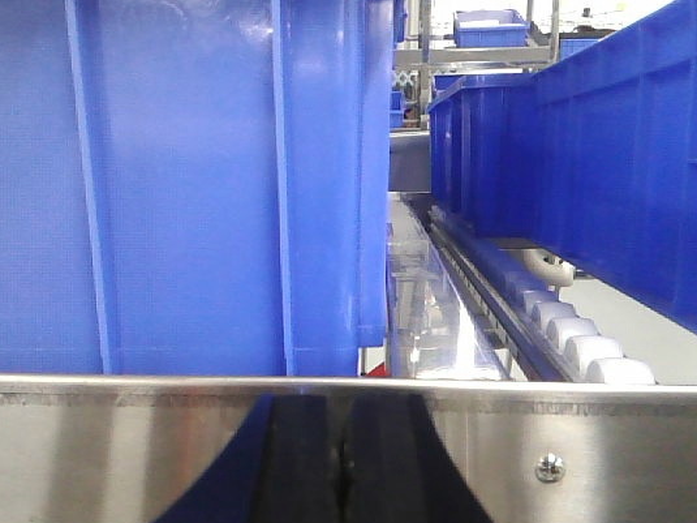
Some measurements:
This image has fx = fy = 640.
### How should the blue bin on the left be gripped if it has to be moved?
Firmly, by a rim or raised rib

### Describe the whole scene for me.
Large blue plastic bins stand on both sides of a shiny metal frame, with a row of white rollers on the right. A metal beam with a screw in it runs across the front, and the dark gripper shows at the bottom edge. More blue bins and metal framing can be seen in the background.

### distance from camera to the steel rail at x=85, y=464? Give it in millimeters.
around 232 mm

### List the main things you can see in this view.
Blue plastic bins, metal rails, white rollers

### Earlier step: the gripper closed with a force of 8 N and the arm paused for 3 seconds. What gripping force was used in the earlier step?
The gripper closed with a force of 8 N.

